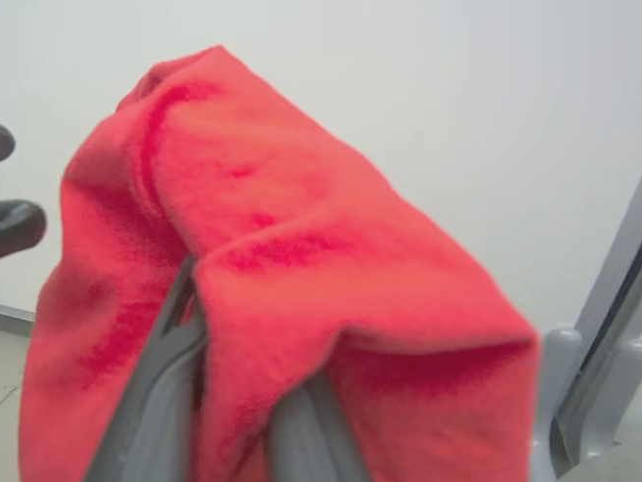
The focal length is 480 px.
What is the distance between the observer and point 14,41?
1.755 feet

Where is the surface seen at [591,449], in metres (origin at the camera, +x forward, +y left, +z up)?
(0.676, -0.346, -0.270)

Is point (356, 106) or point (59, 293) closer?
point (59, 293)

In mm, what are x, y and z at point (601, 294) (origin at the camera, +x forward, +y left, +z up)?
(605, -317, -62)

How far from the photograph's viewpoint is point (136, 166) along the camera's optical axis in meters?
0.094

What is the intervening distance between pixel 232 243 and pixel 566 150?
0.534m

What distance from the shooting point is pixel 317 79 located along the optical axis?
0.525 metres

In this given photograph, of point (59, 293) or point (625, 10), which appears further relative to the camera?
point (625, 10)

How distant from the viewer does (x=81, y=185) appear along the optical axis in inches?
4.10

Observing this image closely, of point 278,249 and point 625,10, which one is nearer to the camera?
point 278,249

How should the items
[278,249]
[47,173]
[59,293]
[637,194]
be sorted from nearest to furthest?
[278,249], [59,293], [637,194], [47,173]

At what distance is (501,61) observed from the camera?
501mm

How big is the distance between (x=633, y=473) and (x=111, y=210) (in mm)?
392

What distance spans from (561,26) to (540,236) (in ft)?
0.714

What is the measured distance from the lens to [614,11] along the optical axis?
0.473 meters

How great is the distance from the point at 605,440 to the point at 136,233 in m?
0.755

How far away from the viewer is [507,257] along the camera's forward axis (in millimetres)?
596

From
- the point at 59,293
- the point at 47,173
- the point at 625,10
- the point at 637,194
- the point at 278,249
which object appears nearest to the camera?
the point at 278,249

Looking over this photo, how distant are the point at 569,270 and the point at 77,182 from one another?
59.4 cm

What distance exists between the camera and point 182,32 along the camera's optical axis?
51.5cm

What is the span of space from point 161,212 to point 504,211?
0.532 metres

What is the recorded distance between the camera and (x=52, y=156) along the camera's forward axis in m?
0.601

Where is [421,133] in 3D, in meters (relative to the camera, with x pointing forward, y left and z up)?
(0.540, -0.105, 0.115)
